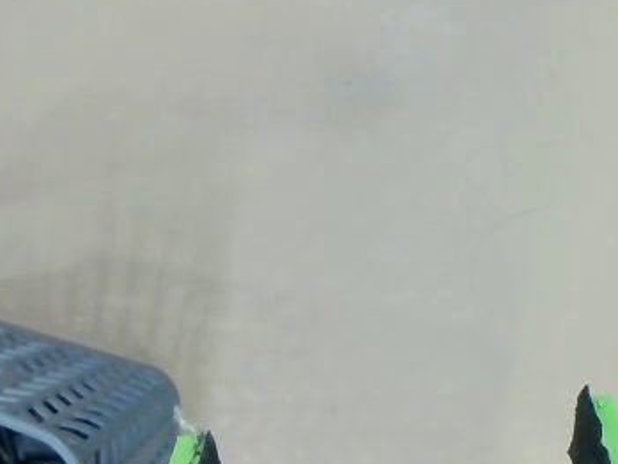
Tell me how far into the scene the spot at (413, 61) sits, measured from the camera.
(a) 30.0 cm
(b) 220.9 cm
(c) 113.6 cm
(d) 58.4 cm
(a) 30.0 cm
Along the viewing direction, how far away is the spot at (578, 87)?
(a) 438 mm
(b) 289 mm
(b) 289 mm
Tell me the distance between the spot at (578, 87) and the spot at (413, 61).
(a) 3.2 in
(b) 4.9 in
(a) 3.2 in
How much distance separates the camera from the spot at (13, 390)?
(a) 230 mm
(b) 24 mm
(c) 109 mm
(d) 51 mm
(a) 230 mm
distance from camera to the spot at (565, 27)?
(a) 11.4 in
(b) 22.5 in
(a) 11.4 in
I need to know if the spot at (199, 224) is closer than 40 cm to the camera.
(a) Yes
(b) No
(a) Yes
